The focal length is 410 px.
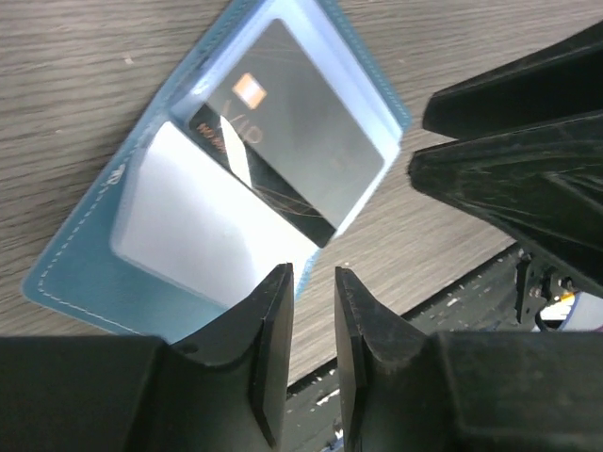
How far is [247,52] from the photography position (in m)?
0.148

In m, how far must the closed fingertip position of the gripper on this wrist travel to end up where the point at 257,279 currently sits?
0.034

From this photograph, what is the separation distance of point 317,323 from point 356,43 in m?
0.145

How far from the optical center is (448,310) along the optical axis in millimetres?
303

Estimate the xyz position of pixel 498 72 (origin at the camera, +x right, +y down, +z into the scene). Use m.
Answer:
(0.060, -0.047, 0.120)

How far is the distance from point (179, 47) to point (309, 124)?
0.186 feet

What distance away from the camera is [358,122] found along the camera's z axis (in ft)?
0.607

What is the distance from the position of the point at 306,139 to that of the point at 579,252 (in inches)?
4.22

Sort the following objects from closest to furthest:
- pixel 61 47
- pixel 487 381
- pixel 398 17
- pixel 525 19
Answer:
pixel 487 381 → pixel 61 47 → pixel 398 17 → pixel 525 19

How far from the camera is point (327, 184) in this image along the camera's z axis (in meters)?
0.185

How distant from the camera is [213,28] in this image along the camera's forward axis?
0.151 m

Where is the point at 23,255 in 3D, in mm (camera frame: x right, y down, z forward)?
(-93, 10, 138)

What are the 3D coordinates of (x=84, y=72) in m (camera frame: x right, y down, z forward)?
(-0.070, -0.050, 0.134)

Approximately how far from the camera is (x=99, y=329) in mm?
158

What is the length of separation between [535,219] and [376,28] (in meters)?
0.127

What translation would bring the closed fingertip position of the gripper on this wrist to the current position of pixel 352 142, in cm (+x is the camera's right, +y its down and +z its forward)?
(2.0, -5.7, 3.7)

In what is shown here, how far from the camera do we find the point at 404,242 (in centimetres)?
25.2

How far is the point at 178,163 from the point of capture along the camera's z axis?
0.470 feet

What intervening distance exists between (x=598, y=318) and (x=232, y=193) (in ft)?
1.631

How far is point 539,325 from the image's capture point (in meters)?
0.402

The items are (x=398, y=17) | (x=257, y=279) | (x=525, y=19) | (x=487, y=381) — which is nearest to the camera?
(x=487, y=381)

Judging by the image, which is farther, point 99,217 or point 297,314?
point 297,314

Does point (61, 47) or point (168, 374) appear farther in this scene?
point (61, 47)

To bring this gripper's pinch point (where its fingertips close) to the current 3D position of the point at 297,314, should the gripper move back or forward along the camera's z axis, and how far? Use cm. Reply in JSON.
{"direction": "forward", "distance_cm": 6.7}

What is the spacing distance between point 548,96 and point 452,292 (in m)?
0.210

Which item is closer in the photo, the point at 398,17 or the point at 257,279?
the point at 257,279

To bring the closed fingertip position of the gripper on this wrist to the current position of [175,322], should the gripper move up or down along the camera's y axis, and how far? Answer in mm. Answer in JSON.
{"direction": "down", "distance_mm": 20}
